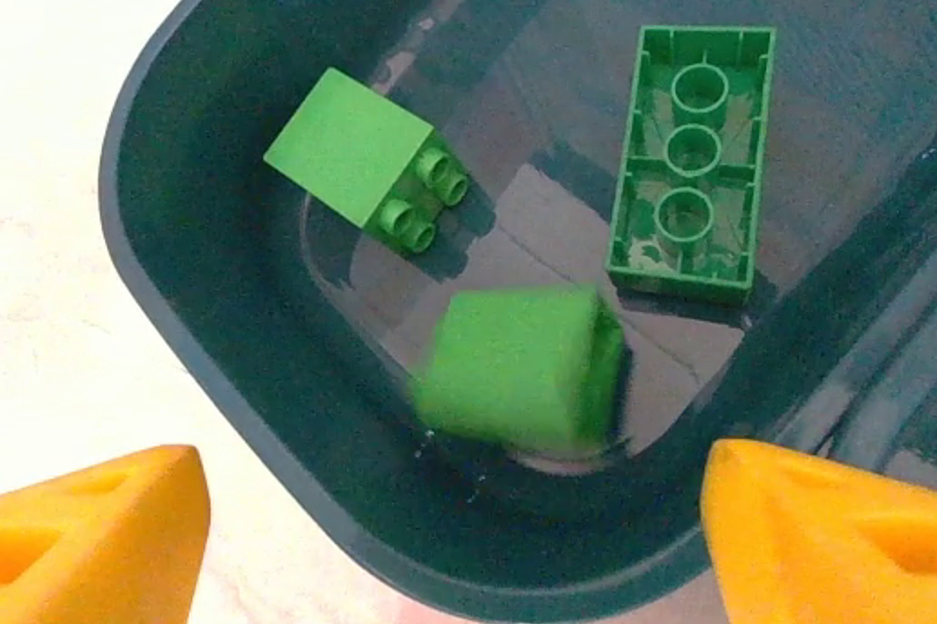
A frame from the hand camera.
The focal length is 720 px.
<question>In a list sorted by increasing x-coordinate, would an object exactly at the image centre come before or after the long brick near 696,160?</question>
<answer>before</answer>
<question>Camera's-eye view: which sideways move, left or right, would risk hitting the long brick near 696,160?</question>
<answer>right</answer>
